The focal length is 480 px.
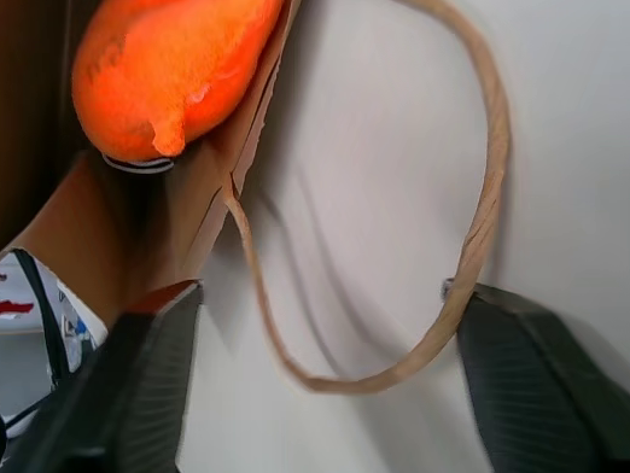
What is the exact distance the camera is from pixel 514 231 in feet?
0.302

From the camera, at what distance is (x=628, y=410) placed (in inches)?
2.47

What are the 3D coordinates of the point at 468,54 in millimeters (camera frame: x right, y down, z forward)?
(30, -35, 94)

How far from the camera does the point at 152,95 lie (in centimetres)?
13.2

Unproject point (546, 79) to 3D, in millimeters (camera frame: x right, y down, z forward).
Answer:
(40, -28, 85)

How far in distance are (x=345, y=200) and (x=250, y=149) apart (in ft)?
0.108

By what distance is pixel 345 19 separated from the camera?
0.130 meters

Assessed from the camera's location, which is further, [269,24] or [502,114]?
[269,24]

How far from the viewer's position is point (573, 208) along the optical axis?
0.085 meters

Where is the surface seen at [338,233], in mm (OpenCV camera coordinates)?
(7, -1, 141)

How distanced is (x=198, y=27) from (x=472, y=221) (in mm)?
88

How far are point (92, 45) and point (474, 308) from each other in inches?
4.95

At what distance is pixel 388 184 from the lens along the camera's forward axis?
12.0 centimetres

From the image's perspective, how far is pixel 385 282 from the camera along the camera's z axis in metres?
0.125

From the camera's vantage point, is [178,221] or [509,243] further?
[178,221]

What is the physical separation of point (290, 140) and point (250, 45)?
3.4 cm

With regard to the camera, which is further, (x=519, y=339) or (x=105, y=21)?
(x=105, y=21)

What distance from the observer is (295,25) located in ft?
0.491

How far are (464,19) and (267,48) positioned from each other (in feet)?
0.202

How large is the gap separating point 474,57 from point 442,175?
2.4cm

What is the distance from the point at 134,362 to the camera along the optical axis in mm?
65
